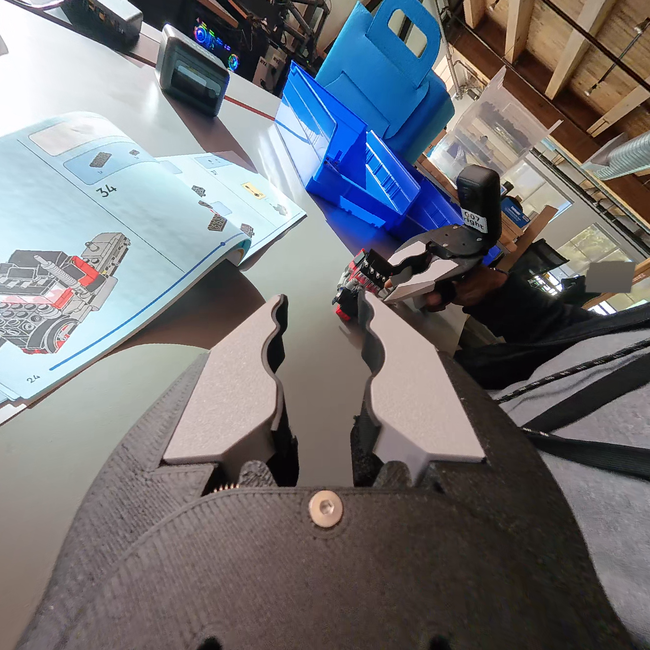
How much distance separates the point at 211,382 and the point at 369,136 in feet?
2.370

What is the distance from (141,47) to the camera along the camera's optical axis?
397mm

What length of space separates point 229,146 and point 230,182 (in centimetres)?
10.5

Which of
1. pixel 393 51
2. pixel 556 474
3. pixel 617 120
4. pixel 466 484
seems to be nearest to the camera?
pixel 466 484

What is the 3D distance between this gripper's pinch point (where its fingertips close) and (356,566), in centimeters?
12.2

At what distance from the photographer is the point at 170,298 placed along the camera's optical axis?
16.5cm

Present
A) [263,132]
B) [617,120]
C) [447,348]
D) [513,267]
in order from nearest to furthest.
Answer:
[447,348], [263,132], [513,267], [617,120]

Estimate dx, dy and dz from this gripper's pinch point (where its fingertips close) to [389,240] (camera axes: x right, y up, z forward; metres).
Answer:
(0.133, 0.160, 0.415)

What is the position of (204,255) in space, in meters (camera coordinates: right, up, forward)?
(-0.079, 0.046, 0.179)

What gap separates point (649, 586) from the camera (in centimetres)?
15.7

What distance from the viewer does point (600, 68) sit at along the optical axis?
14.604ft

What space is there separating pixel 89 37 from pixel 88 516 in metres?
0.523

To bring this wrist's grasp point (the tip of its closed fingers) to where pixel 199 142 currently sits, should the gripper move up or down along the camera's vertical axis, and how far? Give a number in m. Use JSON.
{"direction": "up", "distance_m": 0.204}

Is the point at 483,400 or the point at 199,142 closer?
the point at 483,400

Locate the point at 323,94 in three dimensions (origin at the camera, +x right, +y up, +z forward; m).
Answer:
(-0.003, 0.485, 0.575)

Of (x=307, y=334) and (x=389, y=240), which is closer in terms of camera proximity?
(x=307, y=334)

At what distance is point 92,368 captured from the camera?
130 mm

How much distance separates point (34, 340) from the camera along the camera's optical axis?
0.402ft

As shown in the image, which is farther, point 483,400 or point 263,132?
point 263,132

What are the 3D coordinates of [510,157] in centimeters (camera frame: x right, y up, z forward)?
(106.7, 96.2, 157.0)

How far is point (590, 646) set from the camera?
37 mm

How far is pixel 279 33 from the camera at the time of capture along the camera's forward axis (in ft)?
9.342

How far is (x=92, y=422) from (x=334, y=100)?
2.357 feet

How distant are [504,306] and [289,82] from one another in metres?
0.567

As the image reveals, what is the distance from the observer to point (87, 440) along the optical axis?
0.375 ft

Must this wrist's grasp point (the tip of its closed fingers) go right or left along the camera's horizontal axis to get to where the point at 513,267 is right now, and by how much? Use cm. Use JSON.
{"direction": "right", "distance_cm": 151.6}

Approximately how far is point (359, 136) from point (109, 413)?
74.6cm
